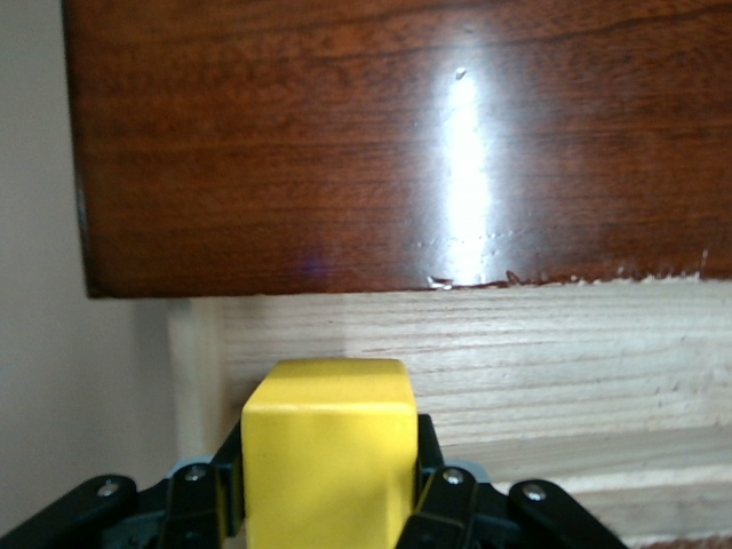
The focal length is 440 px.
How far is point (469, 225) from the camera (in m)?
0.145
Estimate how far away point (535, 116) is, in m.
0.144
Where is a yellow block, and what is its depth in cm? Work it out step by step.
Location: (328, 426)
Endpoints: (244, 454), (415, 454)
Size in the image = 415 − 244 = 171 px
Actual size ≈ 4.9 cm
Depth = focal length × actual size ÷ size in the image = 440 × 4.9 ÷ 171 = 12.6 cm
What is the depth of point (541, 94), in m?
0.144
